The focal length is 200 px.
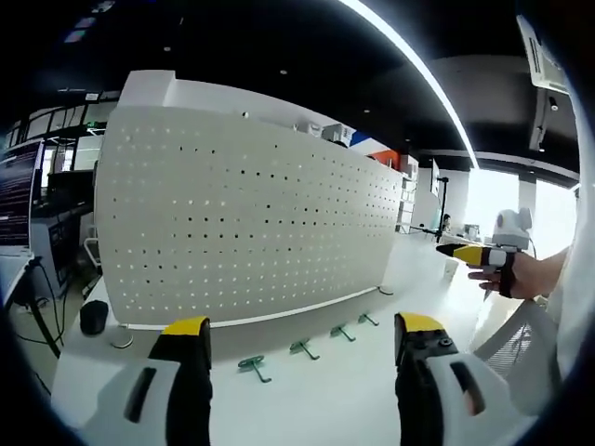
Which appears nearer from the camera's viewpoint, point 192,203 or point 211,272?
point 192,203

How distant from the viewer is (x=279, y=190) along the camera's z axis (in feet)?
1.090

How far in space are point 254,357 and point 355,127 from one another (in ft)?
13.551

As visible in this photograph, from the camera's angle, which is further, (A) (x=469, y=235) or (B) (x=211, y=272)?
(A) (x=469, y=235)

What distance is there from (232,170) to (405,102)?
11.437 ft

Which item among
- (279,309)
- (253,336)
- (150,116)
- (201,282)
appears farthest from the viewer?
(279,309)

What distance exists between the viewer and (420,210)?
465.0 cm

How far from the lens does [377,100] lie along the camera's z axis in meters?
2.575

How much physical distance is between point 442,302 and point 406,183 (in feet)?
15.172

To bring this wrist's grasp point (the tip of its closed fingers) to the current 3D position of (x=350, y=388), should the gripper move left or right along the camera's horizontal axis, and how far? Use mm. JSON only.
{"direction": "right", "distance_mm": 77}

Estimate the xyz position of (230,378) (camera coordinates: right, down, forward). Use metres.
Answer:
(-0.101, 0.217, 0.206)

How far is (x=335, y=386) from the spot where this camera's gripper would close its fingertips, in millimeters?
212

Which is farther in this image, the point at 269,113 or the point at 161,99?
the point at 269,113

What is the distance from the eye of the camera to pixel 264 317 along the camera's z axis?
37.0 cm

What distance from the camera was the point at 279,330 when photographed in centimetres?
34.5

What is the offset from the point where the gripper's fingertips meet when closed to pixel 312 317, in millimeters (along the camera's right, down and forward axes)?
(30, 151, 280)

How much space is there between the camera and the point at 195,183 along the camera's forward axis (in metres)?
0.256

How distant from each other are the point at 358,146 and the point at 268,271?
4141mm

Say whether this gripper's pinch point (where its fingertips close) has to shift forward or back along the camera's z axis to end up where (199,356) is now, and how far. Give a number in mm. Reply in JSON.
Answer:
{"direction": "back", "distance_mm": 60}

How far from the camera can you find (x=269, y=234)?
1.117 feet

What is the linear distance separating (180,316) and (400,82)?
3.288 meters

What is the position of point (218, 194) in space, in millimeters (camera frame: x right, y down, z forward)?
(-125, -49, 278)

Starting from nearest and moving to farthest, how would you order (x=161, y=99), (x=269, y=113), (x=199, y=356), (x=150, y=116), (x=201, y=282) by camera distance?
(x=199, y=356)
(x=150, y=116)
(x=201, y=282)
(x=161, y=99)
(x=269, y=113)

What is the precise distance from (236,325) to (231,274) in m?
0.112

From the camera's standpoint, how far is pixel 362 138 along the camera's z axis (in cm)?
385.3

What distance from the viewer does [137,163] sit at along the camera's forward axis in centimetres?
19.8

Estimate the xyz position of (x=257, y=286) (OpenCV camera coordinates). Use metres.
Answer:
(-0.079, 0.111, 0.349)
